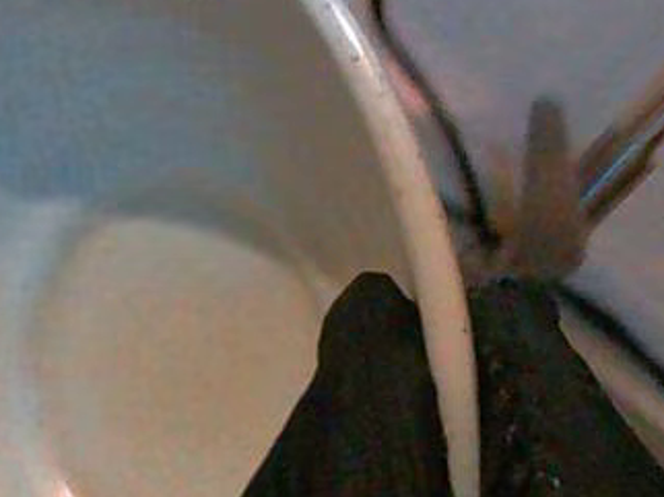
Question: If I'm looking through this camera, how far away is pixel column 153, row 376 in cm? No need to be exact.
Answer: 15 centimeters

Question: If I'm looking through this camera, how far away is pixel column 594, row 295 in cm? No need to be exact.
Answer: 42 centimeters

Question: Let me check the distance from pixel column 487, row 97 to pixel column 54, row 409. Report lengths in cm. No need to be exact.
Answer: 28 centimeters

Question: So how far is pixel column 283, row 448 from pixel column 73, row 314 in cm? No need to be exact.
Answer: 10 centimeters

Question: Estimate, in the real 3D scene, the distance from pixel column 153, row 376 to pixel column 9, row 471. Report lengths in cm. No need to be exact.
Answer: 4 centimeters

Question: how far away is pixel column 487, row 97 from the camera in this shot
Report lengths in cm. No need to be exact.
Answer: 39 centimeters

